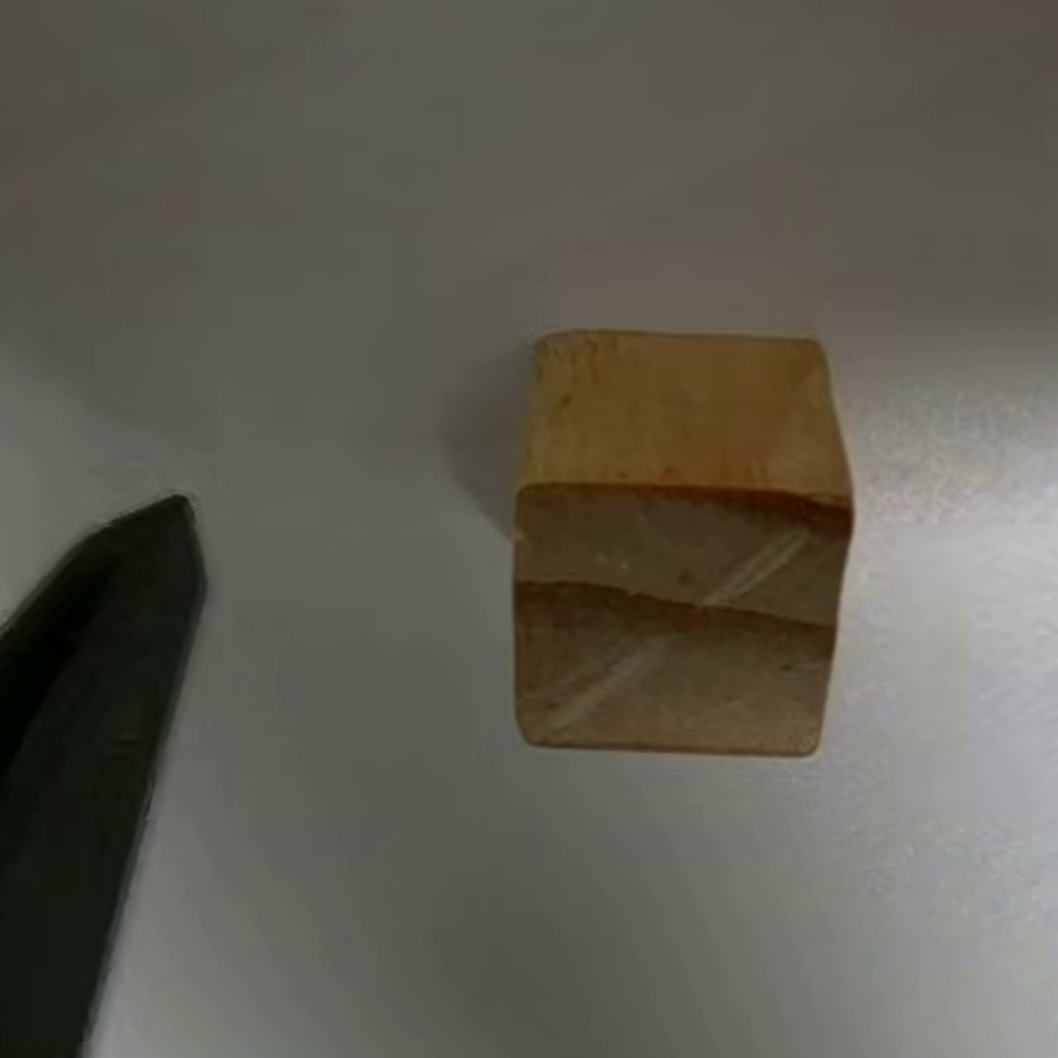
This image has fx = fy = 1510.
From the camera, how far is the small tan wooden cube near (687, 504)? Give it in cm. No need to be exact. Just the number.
10
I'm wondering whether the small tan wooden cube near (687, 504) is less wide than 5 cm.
yes
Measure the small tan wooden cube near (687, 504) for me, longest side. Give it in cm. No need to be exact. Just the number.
3
